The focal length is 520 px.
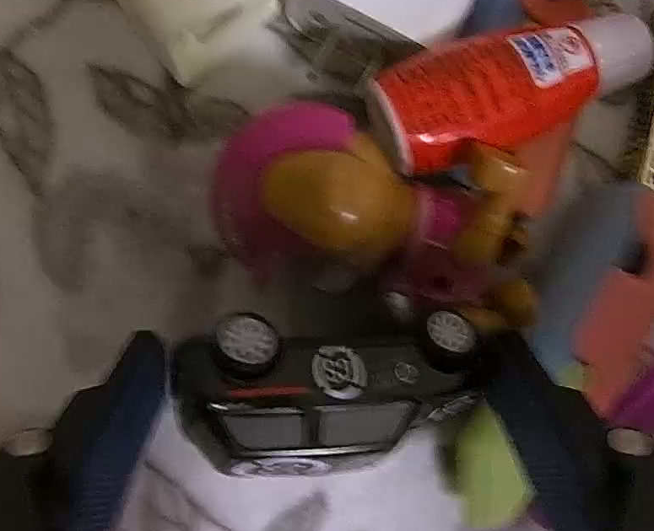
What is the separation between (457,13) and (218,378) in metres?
0.09

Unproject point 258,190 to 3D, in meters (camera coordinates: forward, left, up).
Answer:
(0.096, 0.013, 0.014)

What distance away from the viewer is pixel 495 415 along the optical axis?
0.337ft

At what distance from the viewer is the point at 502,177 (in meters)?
0.10

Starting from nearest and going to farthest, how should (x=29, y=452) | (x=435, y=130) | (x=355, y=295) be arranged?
(x=29, y=452), (x=435, y=130), (x=355, y=295)

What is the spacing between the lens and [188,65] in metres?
0.11

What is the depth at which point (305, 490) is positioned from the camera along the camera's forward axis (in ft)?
0.39

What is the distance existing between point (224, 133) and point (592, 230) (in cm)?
9.1

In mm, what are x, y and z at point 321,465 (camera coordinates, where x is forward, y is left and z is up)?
(99, 1, -40)

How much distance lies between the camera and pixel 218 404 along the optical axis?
88 millimetres

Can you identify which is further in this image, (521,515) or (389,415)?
(521,515)

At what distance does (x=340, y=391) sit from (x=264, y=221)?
0.04 m

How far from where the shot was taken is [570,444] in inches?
2.99

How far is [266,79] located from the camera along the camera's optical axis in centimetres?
11.9

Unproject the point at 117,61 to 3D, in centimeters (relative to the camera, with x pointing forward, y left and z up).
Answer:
(11.3, 5.2, 4.9)

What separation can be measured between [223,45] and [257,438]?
8.8 cm

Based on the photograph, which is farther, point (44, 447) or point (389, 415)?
point (389, 415)

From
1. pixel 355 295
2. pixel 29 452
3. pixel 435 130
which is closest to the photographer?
pixel 29 452

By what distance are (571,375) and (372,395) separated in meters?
0.05

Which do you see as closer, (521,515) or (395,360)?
(395,360)

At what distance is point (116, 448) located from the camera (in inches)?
3.24

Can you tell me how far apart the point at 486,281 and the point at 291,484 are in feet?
0.22

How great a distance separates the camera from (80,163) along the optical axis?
4.42 inches
